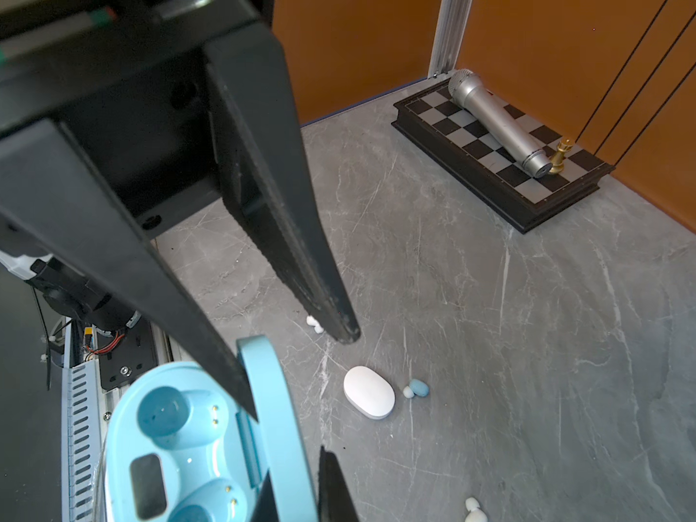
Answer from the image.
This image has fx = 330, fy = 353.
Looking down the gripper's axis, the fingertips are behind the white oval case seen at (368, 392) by 21.0 centimetres.
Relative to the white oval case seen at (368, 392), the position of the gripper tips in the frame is lower.
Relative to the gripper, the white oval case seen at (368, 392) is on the right.
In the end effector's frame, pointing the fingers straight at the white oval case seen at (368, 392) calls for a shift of 6.7 centimetres right and 17.1 centimetres down.
